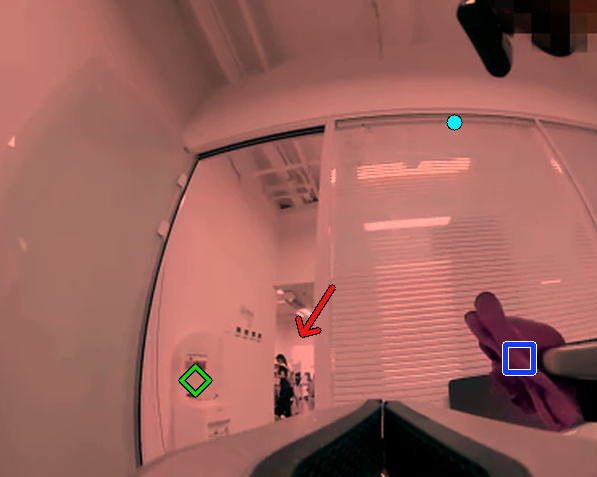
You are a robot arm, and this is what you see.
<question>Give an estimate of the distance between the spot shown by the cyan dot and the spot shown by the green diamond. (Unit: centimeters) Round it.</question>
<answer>around 230 cm</answer>
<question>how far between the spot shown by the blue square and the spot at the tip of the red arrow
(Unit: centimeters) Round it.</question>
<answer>around 343 cm</answer>
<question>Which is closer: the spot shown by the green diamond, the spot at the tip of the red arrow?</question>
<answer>the spot shown by the green diamond</answer>
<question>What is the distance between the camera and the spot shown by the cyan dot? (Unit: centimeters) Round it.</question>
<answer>around 115 cm</answer>
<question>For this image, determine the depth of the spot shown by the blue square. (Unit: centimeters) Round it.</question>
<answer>around 12 cm</answer>
